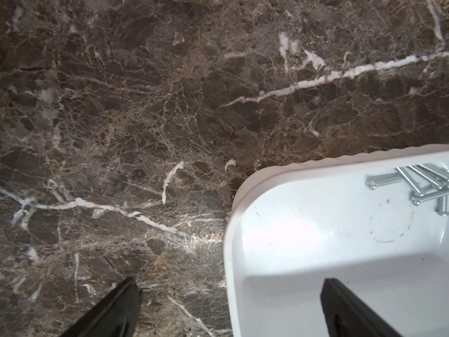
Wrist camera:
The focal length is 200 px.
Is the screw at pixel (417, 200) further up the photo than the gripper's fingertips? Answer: yes
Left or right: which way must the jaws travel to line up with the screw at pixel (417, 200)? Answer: right
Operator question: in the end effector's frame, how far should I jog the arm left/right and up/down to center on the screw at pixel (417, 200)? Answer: right: 188 mm and down: 23 mm
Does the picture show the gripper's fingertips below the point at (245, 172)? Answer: yes
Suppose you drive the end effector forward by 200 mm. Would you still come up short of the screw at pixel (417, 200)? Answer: no
